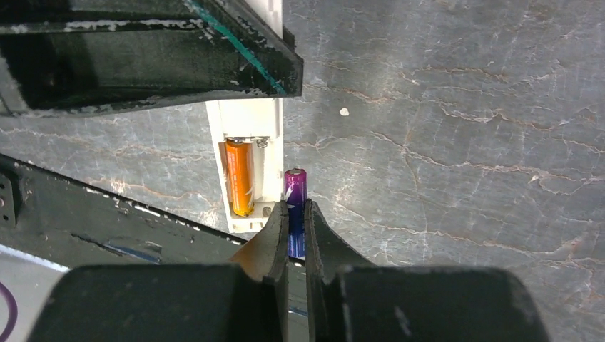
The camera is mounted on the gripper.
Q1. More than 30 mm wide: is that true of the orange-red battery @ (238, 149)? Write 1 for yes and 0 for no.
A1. 0

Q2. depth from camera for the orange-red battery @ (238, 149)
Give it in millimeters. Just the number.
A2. 126

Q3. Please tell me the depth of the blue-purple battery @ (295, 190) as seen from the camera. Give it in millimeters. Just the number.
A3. 136

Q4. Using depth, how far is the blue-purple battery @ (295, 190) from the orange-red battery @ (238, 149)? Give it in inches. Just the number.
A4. 1.2

